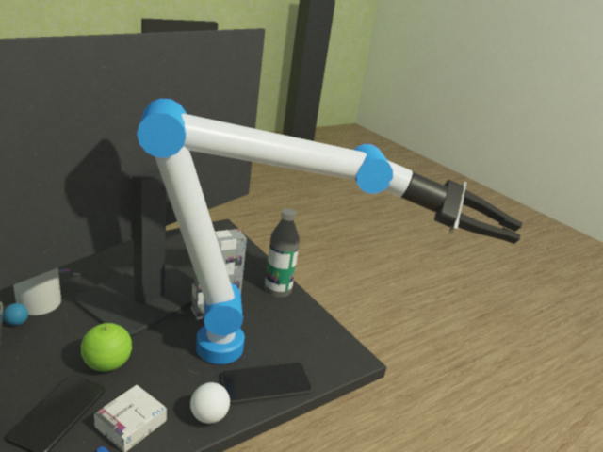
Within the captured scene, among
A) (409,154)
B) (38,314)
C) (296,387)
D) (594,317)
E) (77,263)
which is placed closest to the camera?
(296,387)

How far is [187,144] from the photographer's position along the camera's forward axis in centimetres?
76.4

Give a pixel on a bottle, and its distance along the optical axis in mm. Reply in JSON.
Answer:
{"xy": [282, 256], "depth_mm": 1098}

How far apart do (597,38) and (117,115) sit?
9.961ft

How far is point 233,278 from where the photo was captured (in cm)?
103.4

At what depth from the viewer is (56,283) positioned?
0.997 m

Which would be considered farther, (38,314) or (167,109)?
(38,314)

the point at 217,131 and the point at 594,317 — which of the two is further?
the point at 594,317

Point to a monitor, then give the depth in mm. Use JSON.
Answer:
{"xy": [100, 162], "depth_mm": 866}

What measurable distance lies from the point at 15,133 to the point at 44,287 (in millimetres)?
350

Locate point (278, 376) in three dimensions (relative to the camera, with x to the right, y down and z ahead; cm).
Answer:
(-4.1, 26.4, 92.7)

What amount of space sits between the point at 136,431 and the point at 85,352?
0.566ft

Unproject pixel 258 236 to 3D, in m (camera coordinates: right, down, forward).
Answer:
(-0.216, 0.055, 2.663)

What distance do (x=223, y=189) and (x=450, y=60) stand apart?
3107 millimetres

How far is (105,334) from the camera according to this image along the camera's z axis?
0.866m

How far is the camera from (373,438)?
165.1 centimetres

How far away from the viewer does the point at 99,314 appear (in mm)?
1001

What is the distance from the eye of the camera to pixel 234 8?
3.496m

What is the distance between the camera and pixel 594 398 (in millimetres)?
1951
